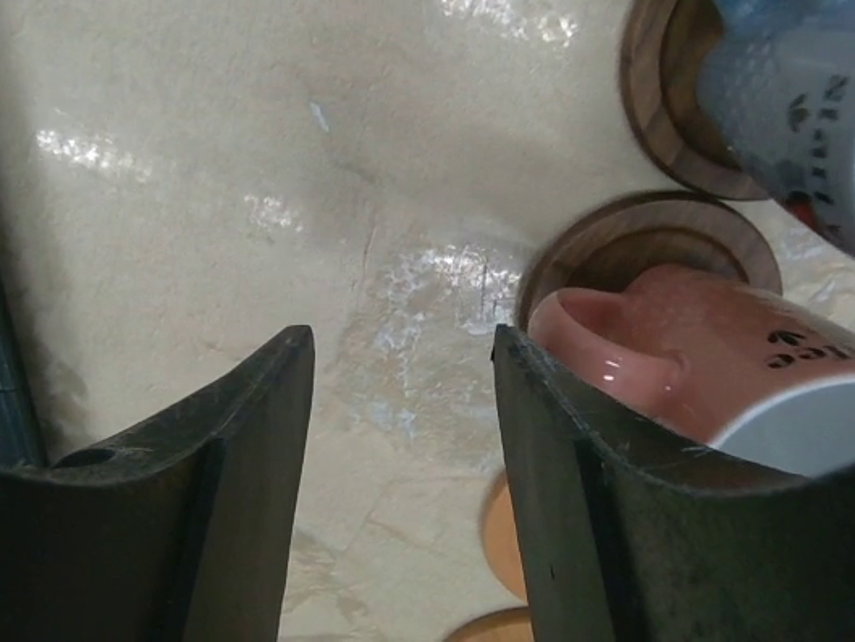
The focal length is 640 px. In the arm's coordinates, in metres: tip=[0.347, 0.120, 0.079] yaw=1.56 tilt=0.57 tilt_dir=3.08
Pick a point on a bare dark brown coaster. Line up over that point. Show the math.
Bare dark brown coaster: pixel (634, 233)
Spot straight below the gripper: (399, 258)
Gap right in the image ~ 0.076 m
Gap up in the image ~ 0.010 m
Image right, in the arm's axes = (cos(yaw), sin(yaw)) = (cos(1.56), sin(1.56)) = (0.011, 1.000)
Image up, in the arm's axes = (-sin(yaw), cos(yaw)) = (-1.000, 0.011)
Move = gap right * image right + gap up * image up = 0.076 * (0.011, 1.000) + 0.010 * (-1.000, 0.011) = (-0.009, 0.076) m
Target = tip + move = (0.347, 0.120) + (-0.009, 0.076) = (0.338, 0.196) m
Distance to move = sqrt((-0.009)**2 + 0.076**2) = 0.077 m
Lined up already (within 0.02 m)? 0.077 >= 0.02, so no
